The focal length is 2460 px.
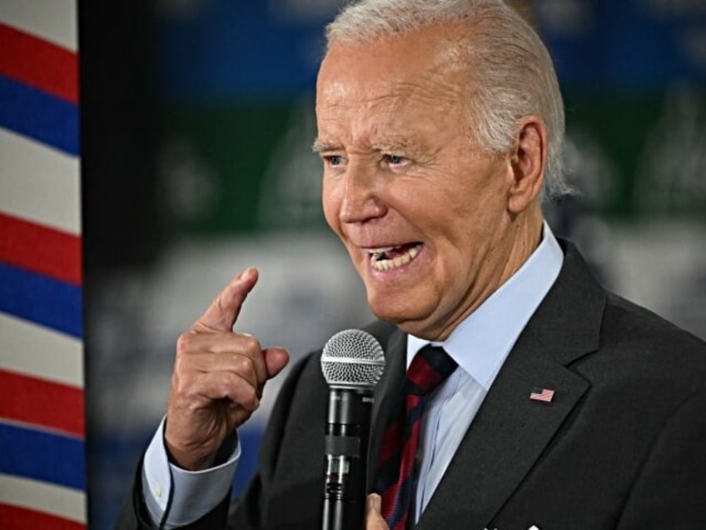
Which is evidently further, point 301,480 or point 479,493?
point 301,480

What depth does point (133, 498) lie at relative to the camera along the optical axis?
15.1 feet

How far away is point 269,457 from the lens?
4.97m

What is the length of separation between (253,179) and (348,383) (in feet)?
9.88

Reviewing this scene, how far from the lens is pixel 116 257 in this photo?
6703 millimetres

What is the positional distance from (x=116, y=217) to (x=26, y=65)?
125 cm

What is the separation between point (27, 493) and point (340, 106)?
61.5 inches

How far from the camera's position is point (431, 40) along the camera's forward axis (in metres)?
4.22

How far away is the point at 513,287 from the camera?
443cm

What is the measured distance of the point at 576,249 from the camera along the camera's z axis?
4.59 metres

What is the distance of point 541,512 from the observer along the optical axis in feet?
13.0

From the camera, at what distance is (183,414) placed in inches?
170

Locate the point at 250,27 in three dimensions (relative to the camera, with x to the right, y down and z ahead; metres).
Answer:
(-0.28, -0.65, 6.70)

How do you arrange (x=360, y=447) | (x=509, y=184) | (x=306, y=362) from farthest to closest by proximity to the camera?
1. (x=306, y=362)
2. (x=509, y=184)
3. (x=360, y=447)

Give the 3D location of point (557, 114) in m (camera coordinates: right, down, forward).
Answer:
(0.37, -0.27, 4.50)

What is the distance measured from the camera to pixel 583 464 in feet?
13.0

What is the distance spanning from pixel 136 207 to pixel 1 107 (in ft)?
4.15

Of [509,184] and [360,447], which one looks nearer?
[360,447]

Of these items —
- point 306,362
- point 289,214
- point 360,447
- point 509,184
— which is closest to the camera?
point 360,447

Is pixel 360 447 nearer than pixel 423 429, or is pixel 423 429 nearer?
pixel 360 447

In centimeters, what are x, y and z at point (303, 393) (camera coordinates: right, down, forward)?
(-10, 27, 507)

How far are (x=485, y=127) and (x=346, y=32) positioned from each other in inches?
11.9

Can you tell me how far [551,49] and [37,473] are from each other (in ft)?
6.44
